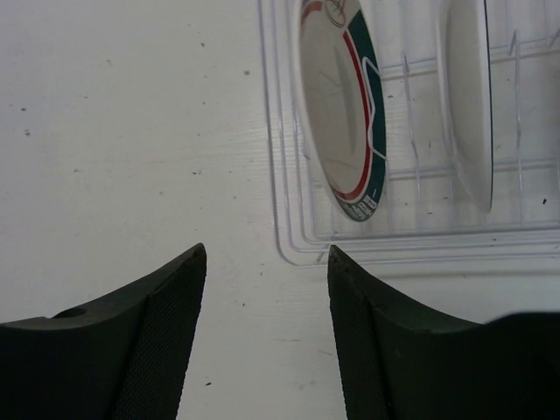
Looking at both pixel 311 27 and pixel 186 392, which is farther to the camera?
pixel 186 392

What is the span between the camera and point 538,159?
333mm

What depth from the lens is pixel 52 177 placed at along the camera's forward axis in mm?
501

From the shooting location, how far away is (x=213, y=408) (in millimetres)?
437

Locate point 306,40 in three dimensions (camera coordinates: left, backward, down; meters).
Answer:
(-0.017, -0.225, -0.115)

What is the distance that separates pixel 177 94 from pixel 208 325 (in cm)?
30.0

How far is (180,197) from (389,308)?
396 millimetres

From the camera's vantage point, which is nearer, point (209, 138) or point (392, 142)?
point (392, 142)

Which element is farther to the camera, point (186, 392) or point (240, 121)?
point (186, 392)

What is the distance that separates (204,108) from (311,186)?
170mm

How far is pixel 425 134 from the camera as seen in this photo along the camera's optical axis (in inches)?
14.22

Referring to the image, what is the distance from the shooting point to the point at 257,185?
41.4 centimetres

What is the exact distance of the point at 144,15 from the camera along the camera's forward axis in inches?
17.80

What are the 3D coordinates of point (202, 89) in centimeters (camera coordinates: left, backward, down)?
(9.8, -43.2, -15.9)

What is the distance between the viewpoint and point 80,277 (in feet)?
1.607

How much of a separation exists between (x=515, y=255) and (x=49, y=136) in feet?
2.033

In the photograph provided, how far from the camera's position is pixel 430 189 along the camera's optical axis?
36.1cm

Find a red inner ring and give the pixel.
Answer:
(343, 115)
